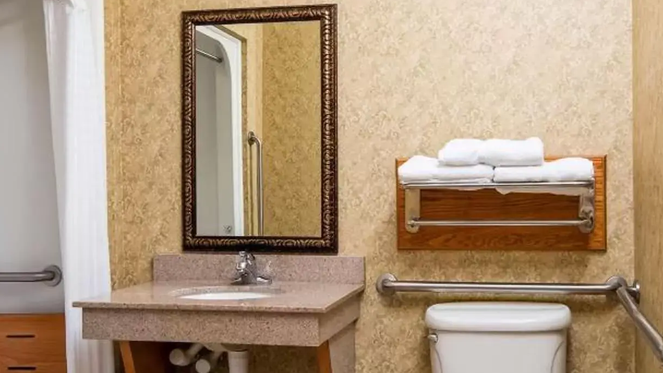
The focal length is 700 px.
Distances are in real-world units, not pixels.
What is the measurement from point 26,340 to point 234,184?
1.03 m

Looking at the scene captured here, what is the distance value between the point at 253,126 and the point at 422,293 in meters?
0.86

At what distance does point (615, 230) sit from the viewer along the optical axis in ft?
7.54

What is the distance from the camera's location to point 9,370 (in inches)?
112

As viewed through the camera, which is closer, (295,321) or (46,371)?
(295,321)

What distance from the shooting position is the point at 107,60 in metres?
2.70

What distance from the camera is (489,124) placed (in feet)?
7.87

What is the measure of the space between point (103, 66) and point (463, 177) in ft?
4.55

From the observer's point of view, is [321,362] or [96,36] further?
[96,36]

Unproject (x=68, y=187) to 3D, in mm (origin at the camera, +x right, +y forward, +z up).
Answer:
(-883, 2497, -4)

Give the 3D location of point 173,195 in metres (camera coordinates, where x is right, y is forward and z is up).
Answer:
(-0.59, 2.73, -0.03)

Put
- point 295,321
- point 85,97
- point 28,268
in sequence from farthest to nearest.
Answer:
1. point 28,268
2. point 85,97
3. point 295,321

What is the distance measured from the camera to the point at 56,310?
2970mm

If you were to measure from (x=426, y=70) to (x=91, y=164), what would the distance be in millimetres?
1225

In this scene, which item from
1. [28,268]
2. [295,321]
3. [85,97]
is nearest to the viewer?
[295,321]

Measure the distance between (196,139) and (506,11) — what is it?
1223 mm

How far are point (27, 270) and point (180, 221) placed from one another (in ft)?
2.50

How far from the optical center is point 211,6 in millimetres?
2678

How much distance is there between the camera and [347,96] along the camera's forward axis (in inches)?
99.6

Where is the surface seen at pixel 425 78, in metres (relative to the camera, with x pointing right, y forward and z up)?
(0.34, 2.46, 0.38)

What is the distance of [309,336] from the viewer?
212cm

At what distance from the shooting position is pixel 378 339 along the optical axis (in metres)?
2.50

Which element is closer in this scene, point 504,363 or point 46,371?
point 504,363
